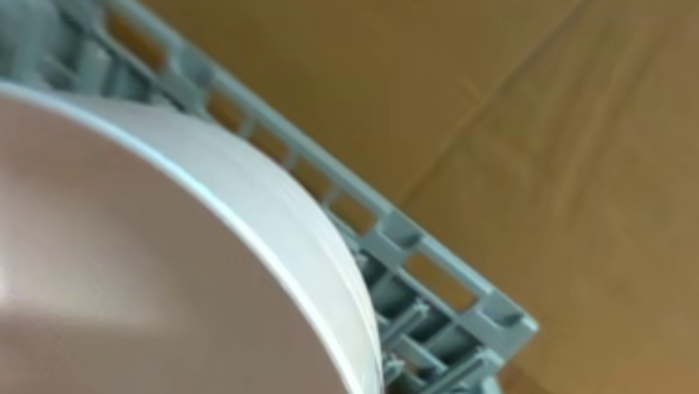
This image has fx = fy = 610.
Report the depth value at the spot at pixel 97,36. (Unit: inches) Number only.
18.0

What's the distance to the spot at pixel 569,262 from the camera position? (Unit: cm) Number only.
48.9

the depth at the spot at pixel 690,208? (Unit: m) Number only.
0.429

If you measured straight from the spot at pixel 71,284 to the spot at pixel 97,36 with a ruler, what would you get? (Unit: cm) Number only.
36.7

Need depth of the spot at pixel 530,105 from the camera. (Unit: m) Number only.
0.447

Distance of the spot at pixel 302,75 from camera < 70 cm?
yes

